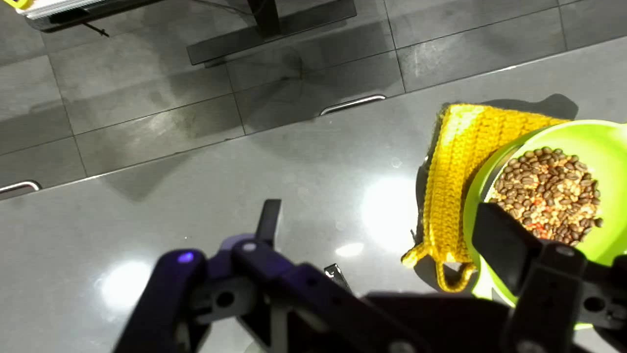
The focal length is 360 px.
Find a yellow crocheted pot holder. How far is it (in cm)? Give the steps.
Pixel: (480, 126)
Endpoints: (412, 268), (507, 110)
Span in the image = √((507 - 412)² + (268 - 110)²) = 184 px
Real span ≈ 20.2 cm
Depth = focal length · real span / span in the image = 360 · 20.2 / 184 = 39.5 cm
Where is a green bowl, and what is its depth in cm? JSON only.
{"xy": [590, 138], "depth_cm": 34.9}
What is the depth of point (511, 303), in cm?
32.8
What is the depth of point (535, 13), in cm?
128.7
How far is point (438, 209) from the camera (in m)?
0.388
